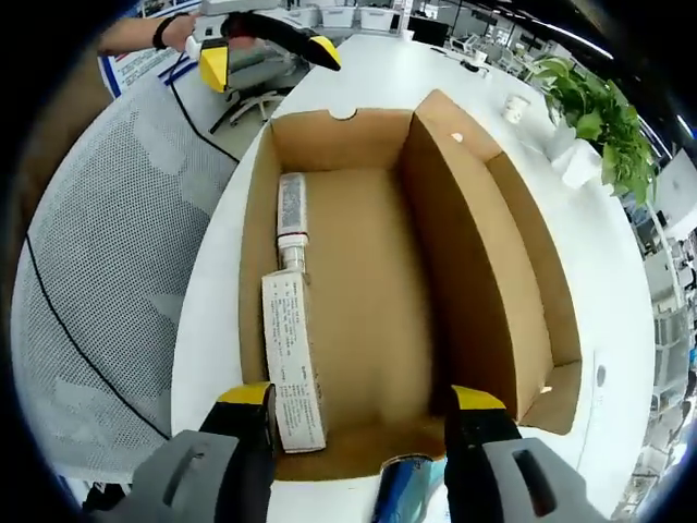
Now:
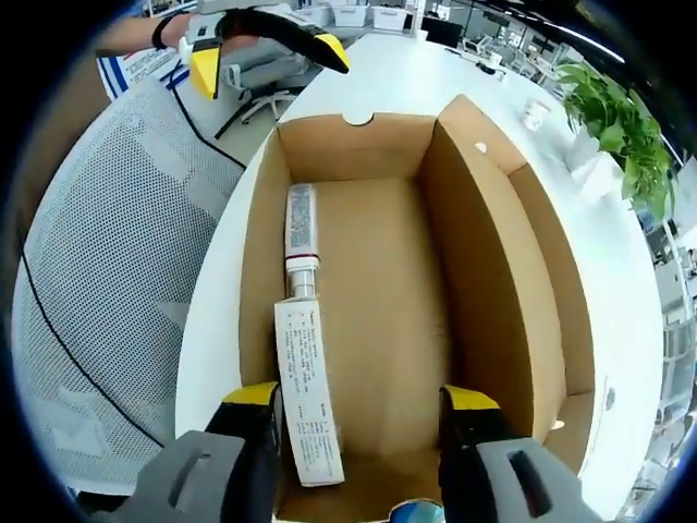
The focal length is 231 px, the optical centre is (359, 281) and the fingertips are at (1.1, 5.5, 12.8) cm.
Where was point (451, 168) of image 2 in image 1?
[427, 157]
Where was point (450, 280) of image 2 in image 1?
[431, 262]
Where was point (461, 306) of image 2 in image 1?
[441, 282]
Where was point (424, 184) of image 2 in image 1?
[403, 173]
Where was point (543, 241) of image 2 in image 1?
[521, 223]
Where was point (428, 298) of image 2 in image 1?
[410, 279]
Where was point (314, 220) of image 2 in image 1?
[303, 204]
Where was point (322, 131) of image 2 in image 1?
[311, 125]
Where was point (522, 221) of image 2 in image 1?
[499, 206]
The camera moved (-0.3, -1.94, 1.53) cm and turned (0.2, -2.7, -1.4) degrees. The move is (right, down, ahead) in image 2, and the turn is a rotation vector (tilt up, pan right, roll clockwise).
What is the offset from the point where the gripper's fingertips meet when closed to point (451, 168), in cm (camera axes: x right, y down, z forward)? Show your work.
Match in image 1: (427, 157)
Lens distortion: too large to triangulate
Depth ≈ 17.1 cm
Right of the camera ≈ 7.9 cm
Down from the camera ≈ -9.8 cm
From the fingertips = (right, down, depth) - fingertips = (7.9, -9.8, 17.1) - (1.1, 5.5, 12.8) = (6.8, -15.3, 4.3) cm
Is that point where the fingertips would close? no
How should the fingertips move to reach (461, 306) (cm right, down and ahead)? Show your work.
Match in image 1: (441, 282)
Lens distortion: too large to triangulate
Depth ≈ 17.9 cm
Right of the camera ≈ 8.5 cm
Down from the camera ≈ 2.1 cm
From the fingertips = (right, down, depth) - fingertips = (8.5, 2.1, 17.9) - (1.1, 5.5, 12.8) = (7.4, -3.4, 5.1) cm
Is that point where the fingertips would close? no
